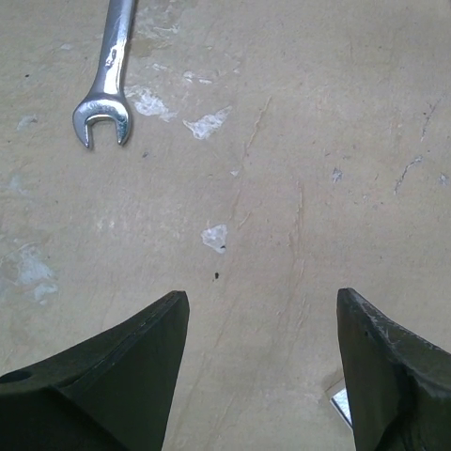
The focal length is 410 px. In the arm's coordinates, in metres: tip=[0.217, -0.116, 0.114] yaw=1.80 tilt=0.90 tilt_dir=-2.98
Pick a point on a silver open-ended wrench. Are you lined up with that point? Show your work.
Silver open-ended wrench: at (102, 105)
Going straight down, the gripper lands at: (255, 280)
Offset right in the image ≈ -0.093 m
Offset up in the image ≈ 0.104 m
Image right, in the arm's axes = (cos(yaw), sin(yaw)) = (cos(1.80), sin(1.80)) = (-0.227, 0.974)
Image up, in the arm's axes = (-sin(yaw), cos(yaw)) = (-0.974, -0.227)
Move = offset right × image right + offset up × image up = -0.093 × (-0.227, 0.974) + 0.104 × (-0.974, -0.227) = (-0.080, -0.114) m
Goal = tip + move = (0.217, -0.116) + (-0.080, -0.114) = (0.137, -0.230) m
Distance to move = √((-0.080)² + (-0.114)²) = 0.139 m
Lined up (within 0.02 m)? 0.139 ≥ 0.02, so no
